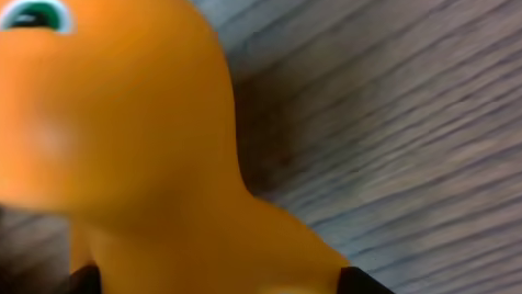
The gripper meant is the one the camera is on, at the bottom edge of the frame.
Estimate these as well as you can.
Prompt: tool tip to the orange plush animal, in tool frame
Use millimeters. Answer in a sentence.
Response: The TCP reaches the orange plush animal after a tool-frame translation of 22 mm to the left, 56 mm up and 16 mm back.

